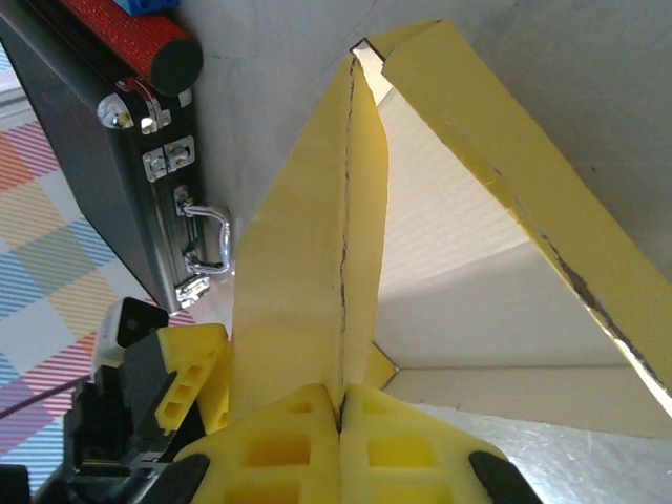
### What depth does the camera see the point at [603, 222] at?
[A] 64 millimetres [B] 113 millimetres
B

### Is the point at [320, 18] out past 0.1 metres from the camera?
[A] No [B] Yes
B

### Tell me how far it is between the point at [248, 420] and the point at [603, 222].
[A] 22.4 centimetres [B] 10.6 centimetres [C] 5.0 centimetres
B

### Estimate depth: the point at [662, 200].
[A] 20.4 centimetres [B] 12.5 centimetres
B

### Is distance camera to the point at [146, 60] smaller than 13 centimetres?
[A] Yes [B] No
B

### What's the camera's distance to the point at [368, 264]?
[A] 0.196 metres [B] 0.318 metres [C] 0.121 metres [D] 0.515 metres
C

